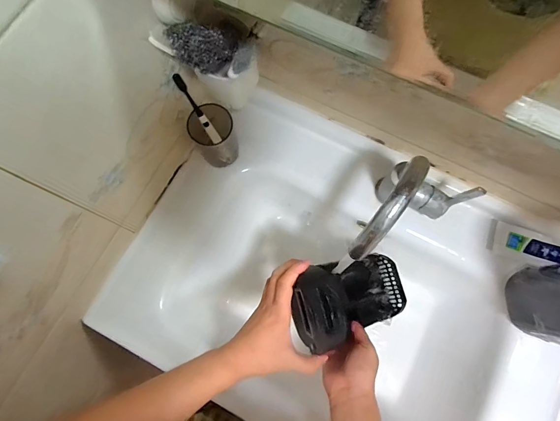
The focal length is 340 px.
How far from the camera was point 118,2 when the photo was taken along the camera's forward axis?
342 mm

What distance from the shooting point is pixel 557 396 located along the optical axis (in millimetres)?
494

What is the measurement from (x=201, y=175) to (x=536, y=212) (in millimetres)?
560

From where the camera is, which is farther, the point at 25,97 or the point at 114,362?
the point at 114,362

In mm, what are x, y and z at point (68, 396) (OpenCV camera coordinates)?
(-356, 312, 574)

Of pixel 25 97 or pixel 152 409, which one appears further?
pixel 152 409

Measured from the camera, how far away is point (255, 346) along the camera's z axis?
1.327 ft

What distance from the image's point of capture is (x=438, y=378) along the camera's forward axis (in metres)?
0.586

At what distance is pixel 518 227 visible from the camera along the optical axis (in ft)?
1.804

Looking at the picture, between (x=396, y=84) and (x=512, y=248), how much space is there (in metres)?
0.325

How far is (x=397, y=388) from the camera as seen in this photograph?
62.0cm

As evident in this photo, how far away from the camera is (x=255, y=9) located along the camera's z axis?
0.586m

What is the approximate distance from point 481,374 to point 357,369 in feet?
0.819

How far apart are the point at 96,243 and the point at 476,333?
2.054 feet

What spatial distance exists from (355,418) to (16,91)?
18.70 inches

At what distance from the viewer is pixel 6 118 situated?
0.296m

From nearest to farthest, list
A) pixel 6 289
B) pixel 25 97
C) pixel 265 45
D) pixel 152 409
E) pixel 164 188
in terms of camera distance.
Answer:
pixel 25 97 → pixel 152 409 → pixel 6 289 → pixel 265 45 → pixel 164 188

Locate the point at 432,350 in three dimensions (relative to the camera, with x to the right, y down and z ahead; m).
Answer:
(0.277, 0.254, 0.617)

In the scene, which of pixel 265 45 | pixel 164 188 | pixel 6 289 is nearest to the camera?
pixel 6 289

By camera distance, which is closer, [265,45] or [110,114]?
[110,114]

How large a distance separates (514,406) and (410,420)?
15.9 centimetres

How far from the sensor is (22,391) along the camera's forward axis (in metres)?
0.488

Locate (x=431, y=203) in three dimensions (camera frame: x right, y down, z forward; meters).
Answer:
(0.232, -0.010, 0.522)
